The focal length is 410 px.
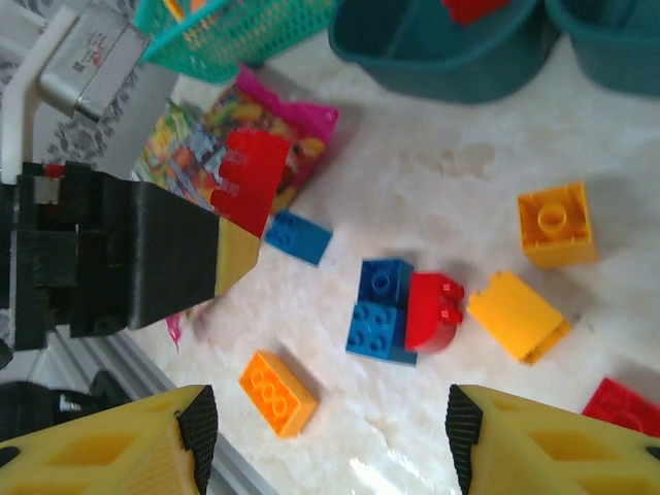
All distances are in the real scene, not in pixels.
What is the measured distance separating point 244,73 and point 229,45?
3.4cm

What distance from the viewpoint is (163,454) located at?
2.61 inches

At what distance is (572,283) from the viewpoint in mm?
224

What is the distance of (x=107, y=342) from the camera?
52.3 centimetres

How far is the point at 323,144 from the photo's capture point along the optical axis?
1.151 ft

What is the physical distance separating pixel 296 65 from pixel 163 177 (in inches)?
7.54

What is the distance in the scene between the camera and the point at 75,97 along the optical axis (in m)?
0.15

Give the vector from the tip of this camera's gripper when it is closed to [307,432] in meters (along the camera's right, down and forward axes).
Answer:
(-0.017, 0.099, 0.206)

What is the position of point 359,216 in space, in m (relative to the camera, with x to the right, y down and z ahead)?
(0.024, -0.029, 0.331)

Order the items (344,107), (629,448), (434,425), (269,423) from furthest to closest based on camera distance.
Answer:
(344,107)
(269,423)
(434,425)
(629,448)

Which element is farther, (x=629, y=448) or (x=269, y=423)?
(x=269, y=423)

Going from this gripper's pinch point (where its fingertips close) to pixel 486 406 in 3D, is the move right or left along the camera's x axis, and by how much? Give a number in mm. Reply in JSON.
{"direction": "right", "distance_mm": 29}

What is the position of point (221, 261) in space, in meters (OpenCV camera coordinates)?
(-0.048, 0.004, 0.177)

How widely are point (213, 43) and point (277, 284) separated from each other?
28.0 cm

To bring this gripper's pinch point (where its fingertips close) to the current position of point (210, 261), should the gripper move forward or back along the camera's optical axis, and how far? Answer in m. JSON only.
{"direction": "forward", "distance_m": 0.080}

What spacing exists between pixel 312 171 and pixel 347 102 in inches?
2.84

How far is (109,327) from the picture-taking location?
0.503 ft

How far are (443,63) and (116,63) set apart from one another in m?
0.18

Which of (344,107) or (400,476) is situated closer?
(400,476)

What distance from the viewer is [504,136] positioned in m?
0.27

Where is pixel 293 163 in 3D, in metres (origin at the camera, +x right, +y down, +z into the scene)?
(-0.032, -0.077, 0.354)

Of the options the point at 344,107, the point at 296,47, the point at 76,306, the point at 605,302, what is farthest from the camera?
the point at 296,47

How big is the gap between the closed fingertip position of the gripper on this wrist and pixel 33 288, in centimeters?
10.9

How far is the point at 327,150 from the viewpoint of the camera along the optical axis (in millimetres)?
376

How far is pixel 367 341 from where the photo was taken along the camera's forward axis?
247 mm

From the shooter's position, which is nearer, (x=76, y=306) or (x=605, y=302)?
(x=76, y=306)

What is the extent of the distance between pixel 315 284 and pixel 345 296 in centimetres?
3.5
